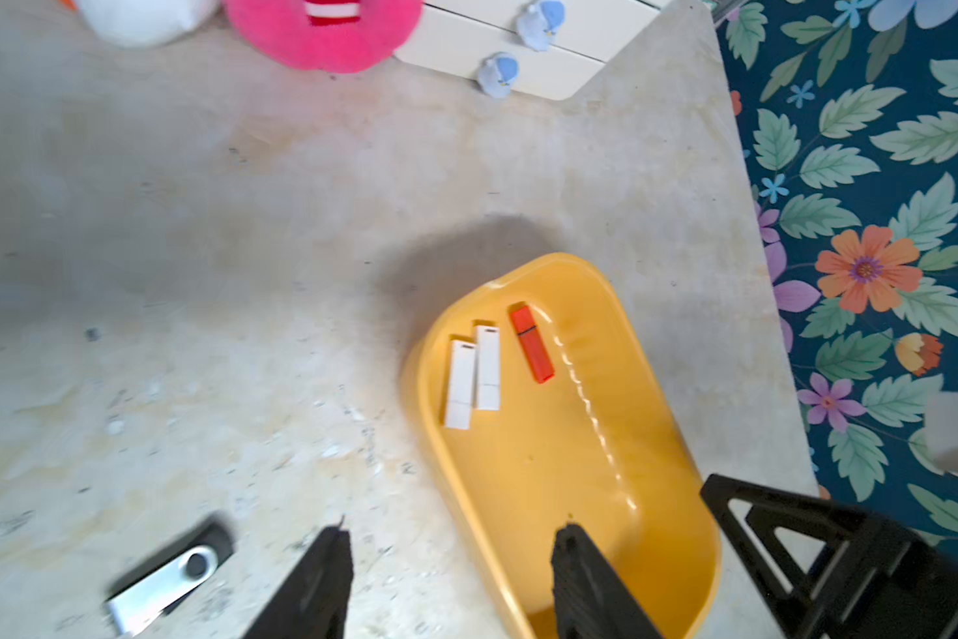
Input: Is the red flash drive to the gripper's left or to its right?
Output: Looks like right.
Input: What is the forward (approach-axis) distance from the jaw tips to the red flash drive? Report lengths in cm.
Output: Something like 22.7 cm.
